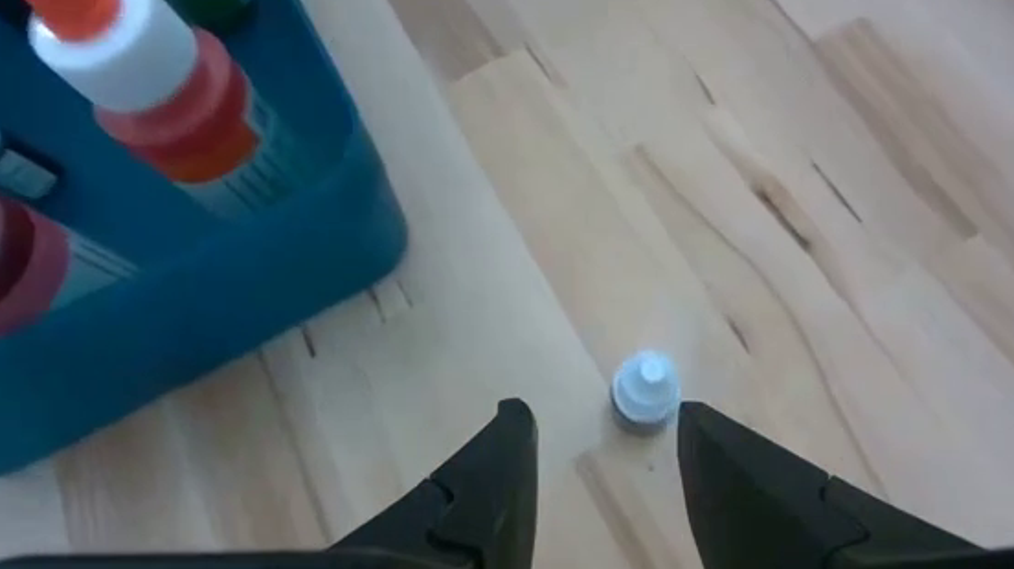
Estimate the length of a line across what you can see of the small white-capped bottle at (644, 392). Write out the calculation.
Real size ≈ 1.8 cm
Edge pixels: (610, 392), (680, 392)
Apparent size = 680 − 610 = 70 px
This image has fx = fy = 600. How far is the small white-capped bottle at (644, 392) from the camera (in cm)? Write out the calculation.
Distance = focal length × real size ÷ apparent size = 600 × 1.8 ÷ 70 = 15.4 cm
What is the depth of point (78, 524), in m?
0.19
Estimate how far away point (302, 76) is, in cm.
24.0
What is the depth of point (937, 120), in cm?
20.6
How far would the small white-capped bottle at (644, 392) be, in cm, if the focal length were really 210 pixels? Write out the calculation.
Distance = focal length × real size ÷ apparent size = 210 × 1.8 ÷ 70 = 5.4 cm
